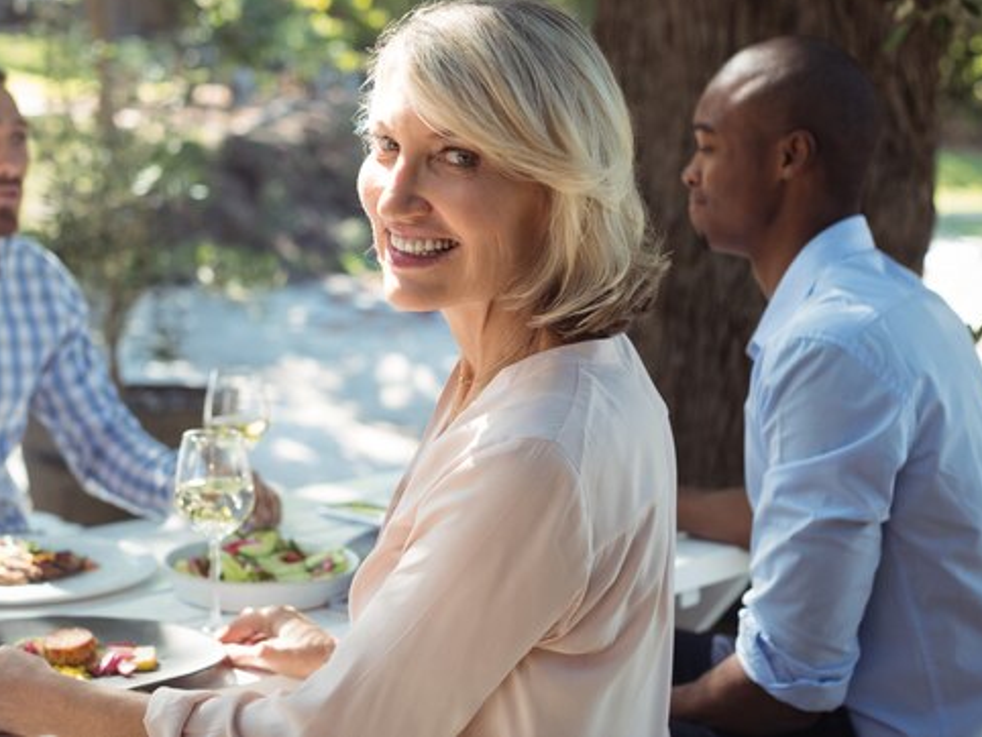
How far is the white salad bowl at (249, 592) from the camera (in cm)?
262.9
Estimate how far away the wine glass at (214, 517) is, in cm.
245.1
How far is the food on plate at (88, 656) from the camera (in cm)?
221.9
